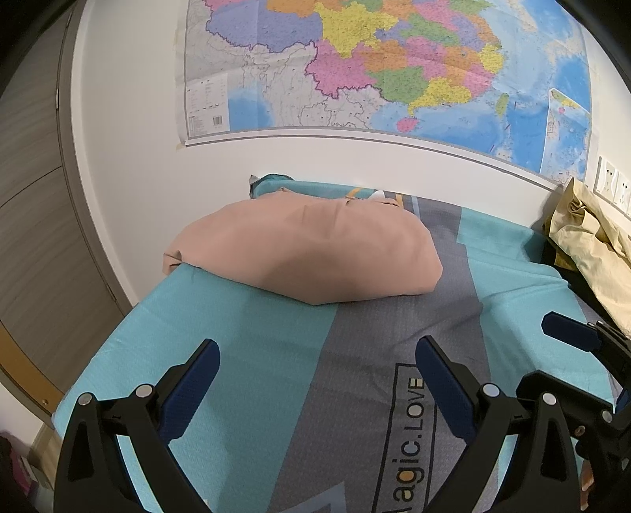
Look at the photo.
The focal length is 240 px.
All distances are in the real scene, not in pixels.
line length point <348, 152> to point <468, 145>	222mm
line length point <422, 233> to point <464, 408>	270mm
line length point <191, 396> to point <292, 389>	125mm
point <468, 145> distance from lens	319mm
